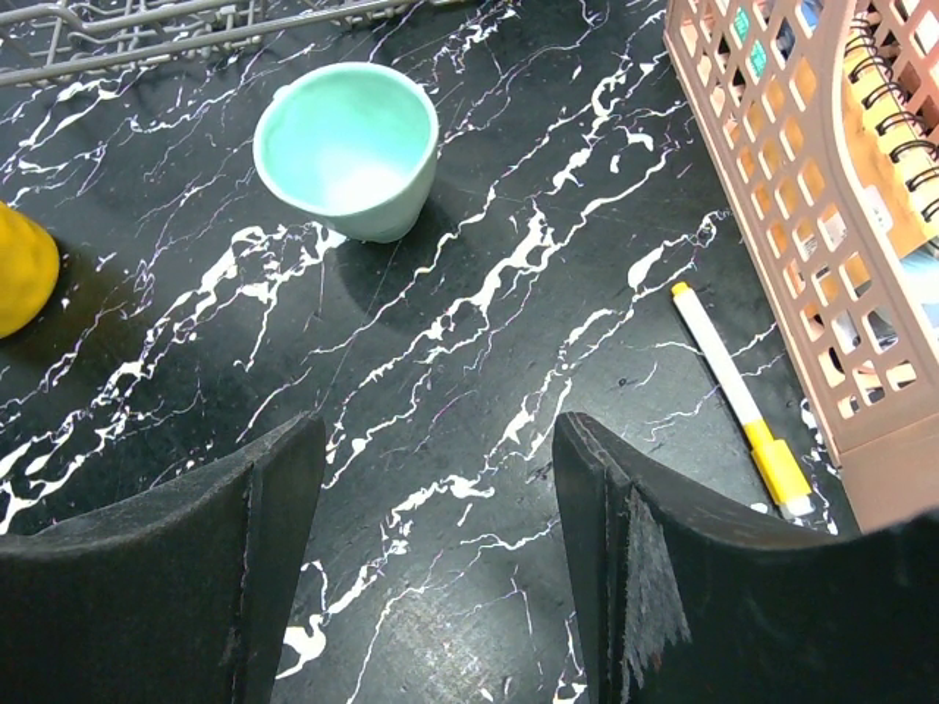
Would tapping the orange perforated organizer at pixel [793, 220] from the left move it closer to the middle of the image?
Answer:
No
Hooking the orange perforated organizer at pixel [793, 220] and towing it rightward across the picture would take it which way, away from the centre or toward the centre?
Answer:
Away from the centre
